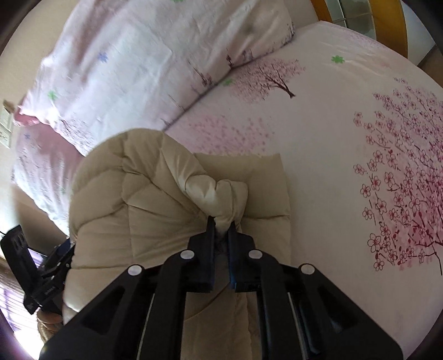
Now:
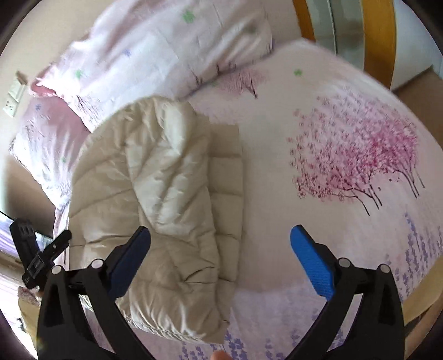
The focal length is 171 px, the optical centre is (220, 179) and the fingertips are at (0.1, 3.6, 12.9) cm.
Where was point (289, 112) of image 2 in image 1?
[347, 118]
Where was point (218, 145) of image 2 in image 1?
[257, 201]
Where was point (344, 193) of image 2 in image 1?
[424, 252]
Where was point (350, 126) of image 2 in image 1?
[424, 139]
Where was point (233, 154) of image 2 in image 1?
[279, 215]
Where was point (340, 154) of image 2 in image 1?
[421, 189]
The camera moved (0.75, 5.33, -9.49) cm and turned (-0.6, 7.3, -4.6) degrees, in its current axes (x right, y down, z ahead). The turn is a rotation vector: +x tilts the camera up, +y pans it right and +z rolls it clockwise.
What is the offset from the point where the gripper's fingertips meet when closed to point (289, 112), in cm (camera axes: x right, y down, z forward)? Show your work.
Match in image 1: (347, 118)
Lens distortion: too large to triangulate
Estimated depth ≈ 23.9 cm
Right of the camera ≈ 10.9 cm
Down from the camera ≈ -10.6 cm
Offset = (right, down, depth) - fingertips = (10.9, -10.6, 23.9) - (0.1, 3.6, 12.9) = (10.8, -14.2, 11.0) cm
If I closed now, would that point be between the fingertips? no
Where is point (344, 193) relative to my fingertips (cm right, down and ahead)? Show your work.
Match in image 1: (424, 252)
Lens distortion: too large to triangulate
Estimated depth ≈ 15.9 cm
Right of the camera ≈ 14.2 cm
Down from the camera ≈ 1.6 cm
Offset = (right, down, depth) - fingertips = (14.2, 1.6, 15.9) - (0.1, 3.6, 12.9) = (14.1, -2.0, 3.0) cm
If I closed now, would that point be between the fingertips? no
